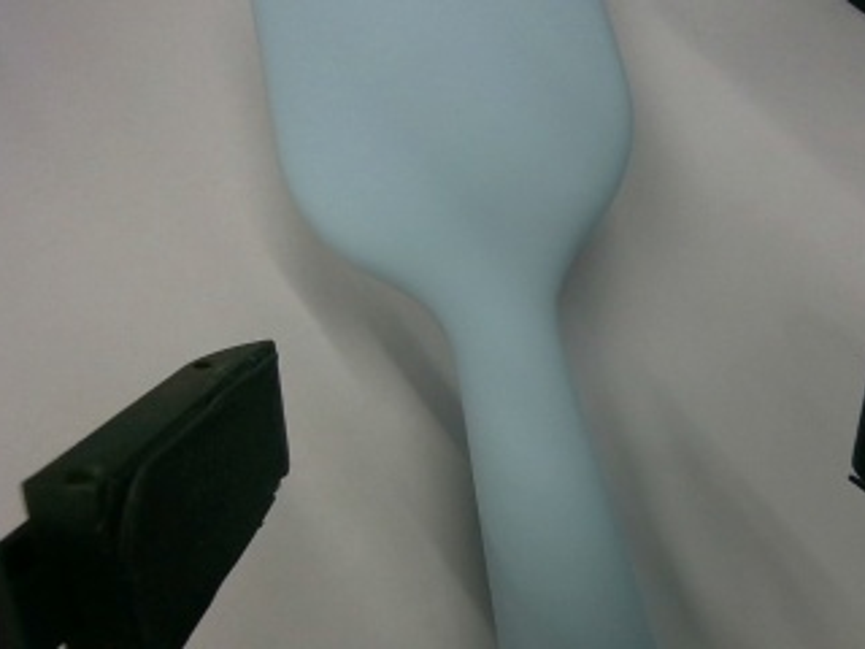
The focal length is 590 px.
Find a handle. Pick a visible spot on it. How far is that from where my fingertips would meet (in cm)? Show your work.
Where the fingertips would meet: pixel (561, 358), depth ≈ 11.2 cm
Handle: pixel (560, 580), depth ≈ 9.6 cm
Forward = object depth − fingertip depth = 9.6 − 11.2 = -1.6 cm
Right of the fingertips ≈ -0.1 cm
Down from the fingertips ≈ 3.6 cm
Total distance = √(forward² + right² + down²) = √((-1.6)² + (-0.1)² + 3.6²) = 3.9 cm
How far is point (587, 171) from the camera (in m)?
0.109
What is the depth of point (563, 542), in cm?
9.7
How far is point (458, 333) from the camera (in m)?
0.108
